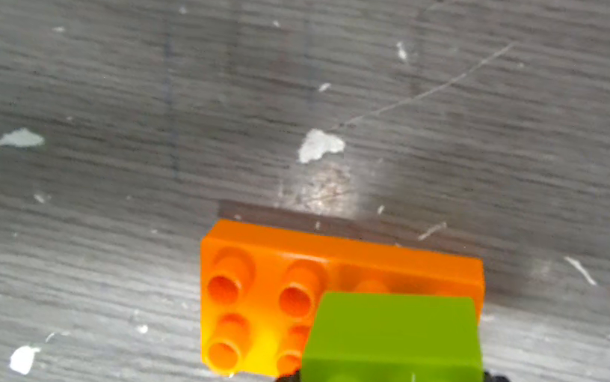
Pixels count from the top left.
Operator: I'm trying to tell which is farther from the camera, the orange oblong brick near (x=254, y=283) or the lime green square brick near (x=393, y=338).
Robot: the orange oblong brick
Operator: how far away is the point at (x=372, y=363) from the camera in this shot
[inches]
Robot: 3.5 inches
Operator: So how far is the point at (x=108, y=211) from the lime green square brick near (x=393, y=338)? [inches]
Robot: 3.1 inches
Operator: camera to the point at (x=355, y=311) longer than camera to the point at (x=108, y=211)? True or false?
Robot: false
